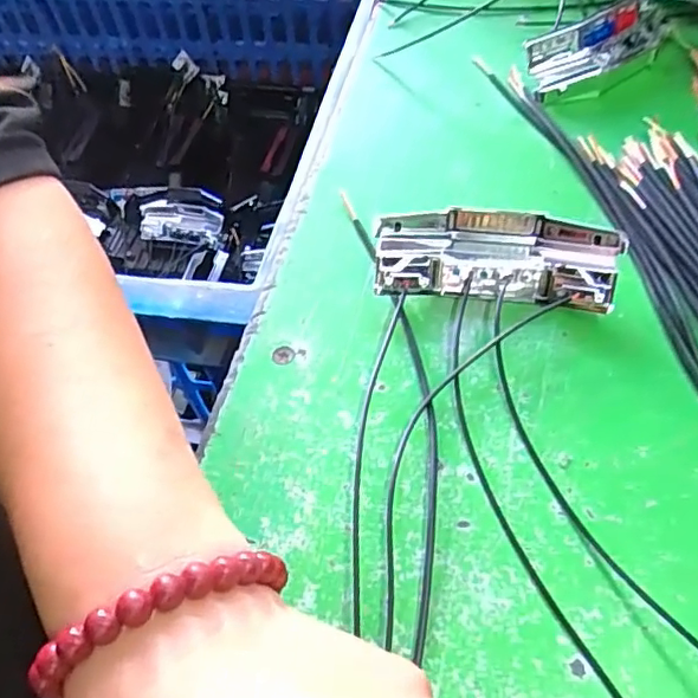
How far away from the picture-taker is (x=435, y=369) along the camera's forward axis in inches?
10.45

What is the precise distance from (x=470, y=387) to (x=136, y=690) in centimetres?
16.2

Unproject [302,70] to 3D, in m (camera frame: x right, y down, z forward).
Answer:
(-0.071, -0.422, 1.001)

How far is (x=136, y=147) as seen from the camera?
3.197ft

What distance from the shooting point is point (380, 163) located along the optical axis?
0.338 m

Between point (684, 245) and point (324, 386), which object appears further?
point (684, 245)

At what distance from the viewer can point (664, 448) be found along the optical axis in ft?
0.794

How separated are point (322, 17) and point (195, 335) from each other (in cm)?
67.9

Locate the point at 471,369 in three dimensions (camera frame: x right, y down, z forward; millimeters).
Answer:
(48, 8, 263)

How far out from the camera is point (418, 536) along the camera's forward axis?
9.00 inches

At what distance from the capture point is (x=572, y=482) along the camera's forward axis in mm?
237

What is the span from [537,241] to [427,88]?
0.140 meters

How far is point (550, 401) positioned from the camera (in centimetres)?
25.6

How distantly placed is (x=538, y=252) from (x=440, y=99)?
0.442 ft

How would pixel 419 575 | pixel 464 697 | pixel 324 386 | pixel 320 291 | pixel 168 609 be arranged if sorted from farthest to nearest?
pixel 320 291, pixel 324 386, pixel 419 575, pixel 464 697, pixel 168 609

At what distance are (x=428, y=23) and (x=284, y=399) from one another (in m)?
0.268

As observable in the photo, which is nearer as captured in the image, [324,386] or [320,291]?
[324,386]

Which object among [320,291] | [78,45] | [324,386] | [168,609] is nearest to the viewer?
[168,609]

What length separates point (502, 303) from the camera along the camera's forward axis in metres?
0.281

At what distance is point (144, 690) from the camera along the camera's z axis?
0.462ft

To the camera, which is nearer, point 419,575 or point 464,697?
point 464,697

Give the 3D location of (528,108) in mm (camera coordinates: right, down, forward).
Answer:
(95, -128, 354)

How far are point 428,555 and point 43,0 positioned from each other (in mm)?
1008
